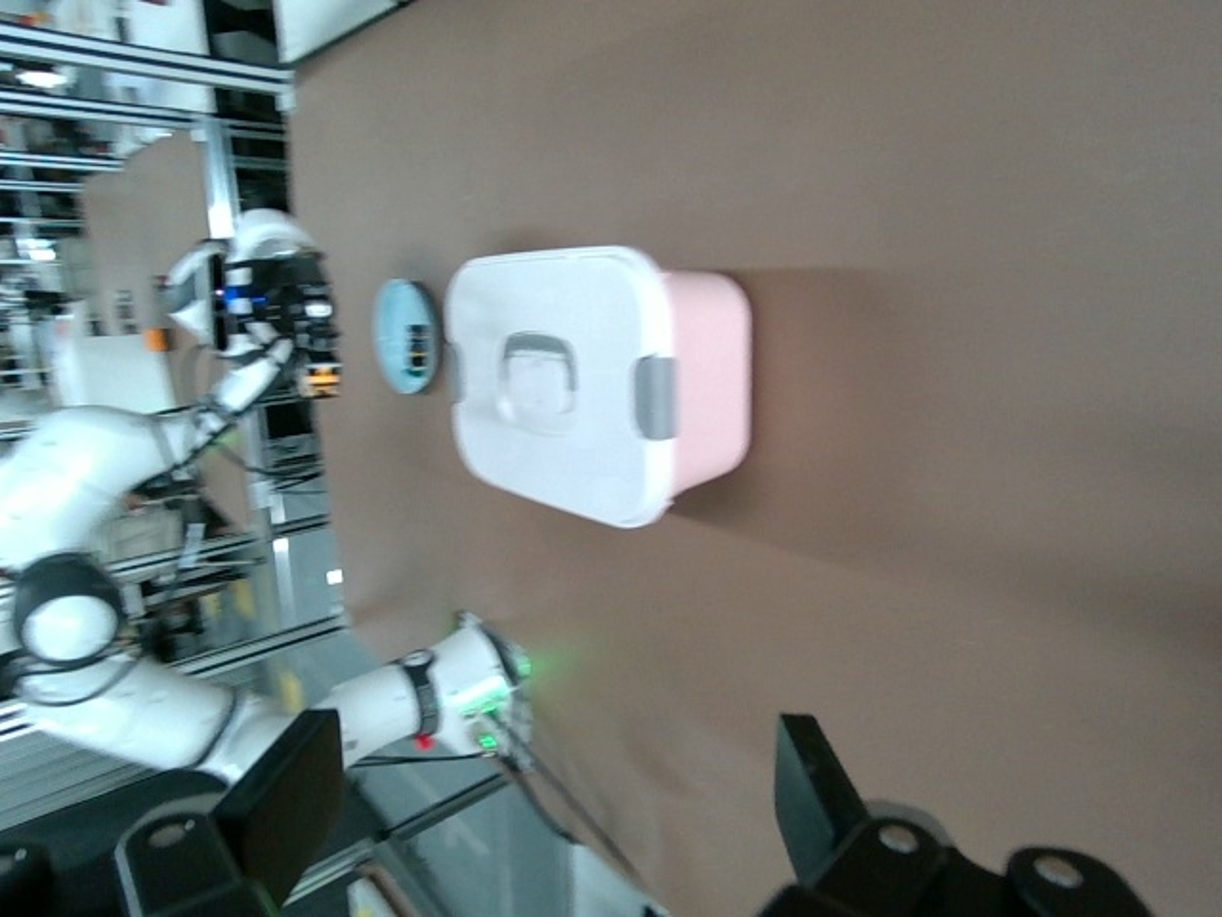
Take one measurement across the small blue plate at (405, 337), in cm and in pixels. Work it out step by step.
True span ≈ 18.6 cm
Edge pixels: (406, 279), (406, 392)
Span in pixels = 392 - 279 = 113 px
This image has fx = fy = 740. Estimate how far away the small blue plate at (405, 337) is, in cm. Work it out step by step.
Distance from the camera = focal length · true span / span in pixels = 740 · 18.6 / 113 = 121.8 cm
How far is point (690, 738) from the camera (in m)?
0.86
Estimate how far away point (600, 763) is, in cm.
101.6
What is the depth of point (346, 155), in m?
1.31
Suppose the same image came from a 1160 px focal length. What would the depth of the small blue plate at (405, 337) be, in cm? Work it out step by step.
Distance from the camera = focal length · true span / span in pixels = 1160 · 18.6 / 113 = 190.9 cm
